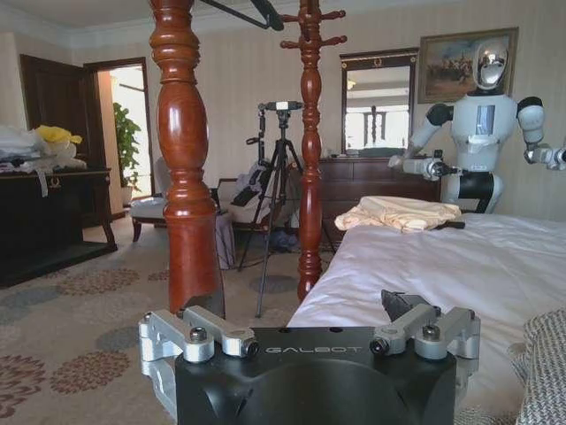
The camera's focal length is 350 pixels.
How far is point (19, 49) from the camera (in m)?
3.810
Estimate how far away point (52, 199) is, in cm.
296.3
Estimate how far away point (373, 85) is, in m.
3.429
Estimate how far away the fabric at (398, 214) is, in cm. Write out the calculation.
Actual size ~ 44.9 cm
Opposite edges: (346, 212), (457, 217)
Apparent size = sqrt((457 - 346)**2 + (217 - 212)**2) = 111 px
Depth = focal length * actual size / apparent size = 350 * 44.9 / 111 = 141.6 cm
